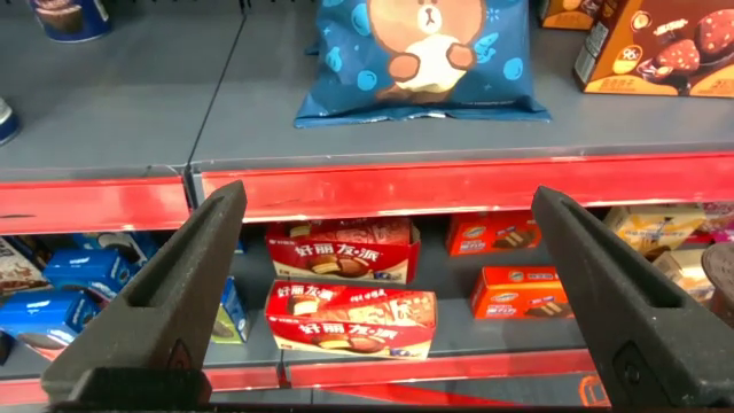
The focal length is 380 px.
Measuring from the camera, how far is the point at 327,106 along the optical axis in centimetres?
28.1

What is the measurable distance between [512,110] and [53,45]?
456 millimetres

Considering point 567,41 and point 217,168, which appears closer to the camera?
point 217,168

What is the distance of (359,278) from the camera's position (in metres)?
0.63

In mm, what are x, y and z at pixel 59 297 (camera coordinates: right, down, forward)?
(-402, 124, 486)

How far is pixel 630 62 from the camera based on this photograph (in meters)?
0.29

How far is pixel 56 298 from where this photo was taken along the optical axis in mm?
484

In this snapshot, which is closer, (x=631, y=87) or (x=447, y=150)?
(x=447, y=150)

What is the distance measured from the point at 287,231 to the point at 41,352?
15.15 inches

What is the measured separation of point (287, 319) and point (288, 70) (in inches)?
12.46

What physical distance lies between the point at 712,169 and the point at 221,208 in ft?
1.12

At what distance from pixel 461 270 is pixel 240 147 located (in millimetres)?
483

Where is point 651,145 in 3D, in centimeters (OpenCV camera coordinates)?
(20.7, -4.2, 26.6)

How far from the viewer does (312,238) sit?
57.8 centimetres

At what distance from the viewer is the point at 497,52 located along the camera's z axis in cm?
25.2

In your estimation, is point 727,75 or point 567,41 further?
point 567,41

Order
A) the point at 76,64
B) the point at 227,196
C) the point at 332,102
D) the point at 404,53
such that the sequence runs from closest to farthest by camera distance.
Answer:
1. the point at 227,196
2. the point at 404,53
3. the point at 332,102
4. the point at 76,64

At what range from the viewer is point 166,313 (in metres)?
0.07

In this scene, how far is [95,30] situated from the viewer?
15.43 inches

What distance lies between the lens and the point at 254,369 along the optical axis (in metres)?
0.56

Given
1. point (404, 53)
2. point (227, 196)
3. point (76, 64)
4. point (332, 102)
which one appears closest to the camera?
point (227, 196)

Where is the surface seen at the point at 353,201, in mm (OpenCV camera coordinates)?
(-8, -2, 268)

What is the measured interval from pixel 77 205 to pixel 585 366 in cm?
67.5
